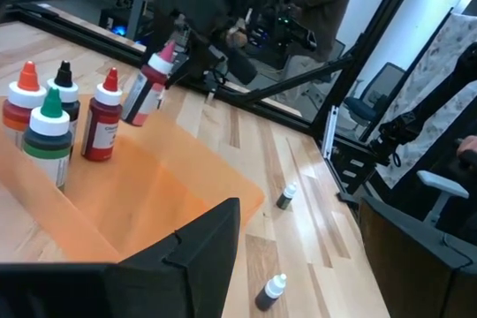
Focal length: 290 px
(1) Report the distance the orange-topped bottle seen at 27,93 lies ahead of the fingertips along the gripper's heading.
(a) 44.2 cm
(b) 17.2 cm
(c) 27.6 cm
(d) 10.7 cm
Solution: (b) 17.2 cm
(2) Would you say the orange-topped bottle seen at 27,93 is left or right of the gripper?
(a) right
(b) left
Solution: (b) left
